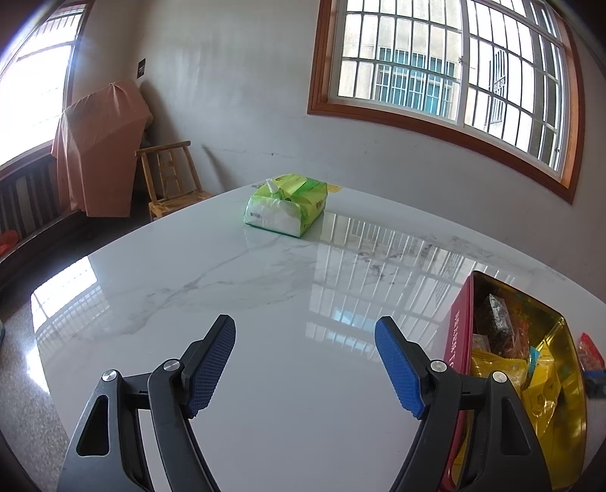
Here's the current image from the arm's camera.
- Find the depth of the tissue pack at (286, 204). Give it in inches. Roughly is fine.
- 13 in
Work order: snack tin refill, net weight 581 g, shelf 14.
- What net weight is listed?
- The listed net weight is 581 g.
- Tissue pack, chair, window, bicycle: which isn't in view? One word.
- Bicycle
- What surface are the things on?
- A glossy white marble-look table
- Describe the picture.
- Two dark gripper fingers reach over a shiny white table holding a green tissue pack and an open tin of wrapped items, in a room with barred windows and a wooden chair.
